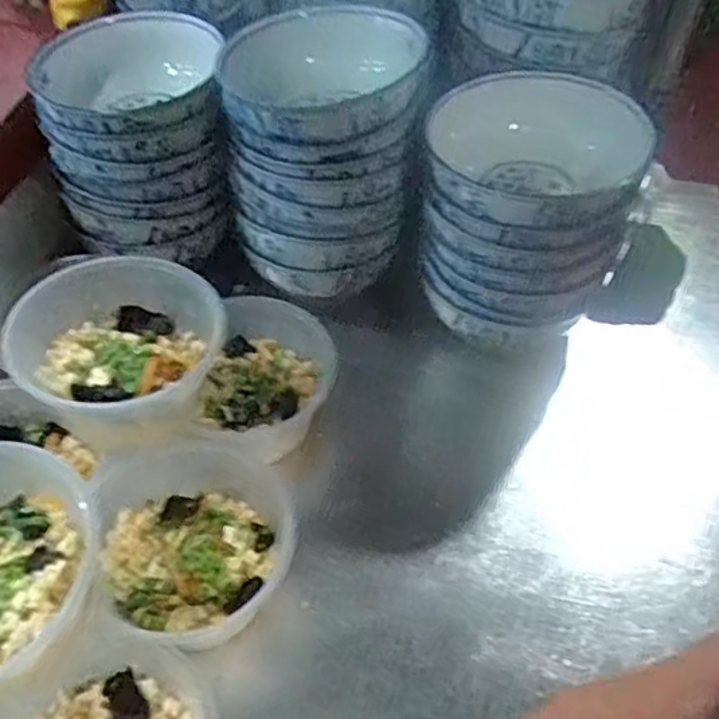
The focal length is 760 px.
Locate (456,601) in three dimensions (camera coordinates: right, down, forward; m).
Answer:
(0.081, 0.204, 0.641)

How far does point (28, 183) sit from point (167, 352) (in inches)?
12.33

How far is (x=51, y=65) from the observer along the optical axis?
0.794 meters

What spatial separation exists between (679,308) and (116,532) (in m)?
0.652

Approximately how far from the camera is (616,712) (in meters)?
0.434

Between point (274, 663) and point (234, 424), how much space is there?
0.703 ft

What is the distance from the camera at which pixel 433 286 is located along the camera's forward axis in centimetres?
78.0

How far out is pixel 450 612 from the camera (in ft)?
2.082

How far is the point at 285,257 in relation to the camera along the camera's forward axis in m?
0.799

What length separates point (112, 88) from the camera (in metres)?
0.829

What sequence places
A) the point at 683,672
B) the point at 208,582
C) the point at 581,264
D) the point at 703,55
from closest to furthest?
the point at 683,672, the point at 208,582, the point at 581,264, the point at 703,55

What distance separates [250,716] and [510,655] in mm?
212

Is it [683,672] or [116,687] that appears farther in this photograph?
[116,687]

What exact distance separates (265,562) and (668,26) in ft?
2.455

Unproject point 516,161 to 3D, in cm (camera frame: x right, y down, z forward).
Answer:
(15.5, -19.5, 75.6)

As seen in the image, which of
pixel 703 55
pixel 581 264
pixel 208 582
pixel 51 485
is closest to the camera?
pixel 51 485

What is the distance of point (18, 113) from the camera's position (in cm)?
75.0

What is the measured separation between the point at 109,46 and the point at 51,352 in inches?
14.96

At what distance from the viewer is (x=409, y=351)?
0.829 m

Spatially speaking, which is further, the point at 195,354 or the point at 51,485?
the point at 195,354

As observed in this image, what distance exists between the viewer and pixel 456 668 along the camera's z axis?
0.608m

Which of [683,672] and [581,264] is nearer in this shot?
[683,672]

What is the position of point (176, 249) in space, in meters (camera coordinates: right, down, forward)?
(-0.201, -0.121, 0.827)
